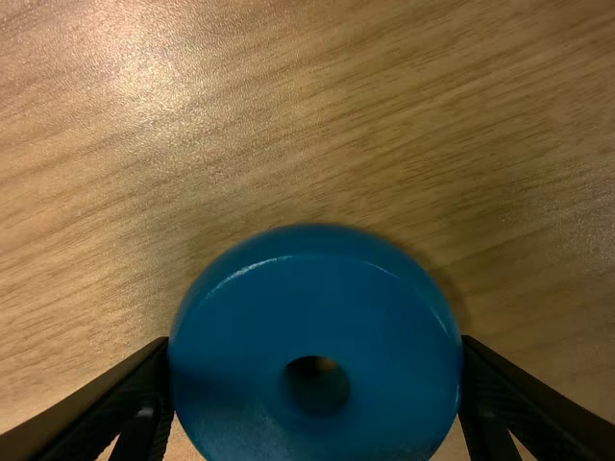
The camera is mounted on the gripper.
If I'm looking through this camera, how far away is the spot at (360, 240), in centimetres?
7.9 centimetres
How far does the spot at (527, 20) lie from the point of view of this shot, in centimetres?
7.9 centimetres
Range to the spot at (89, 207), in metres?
0.091 metres
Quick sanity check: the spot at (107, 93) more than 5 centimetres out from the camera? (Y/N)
Y
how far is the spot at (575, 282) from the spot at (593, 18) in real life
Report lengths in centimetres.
6.0 centimetres
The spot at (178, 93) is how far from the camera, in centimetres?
8.4 centimetres
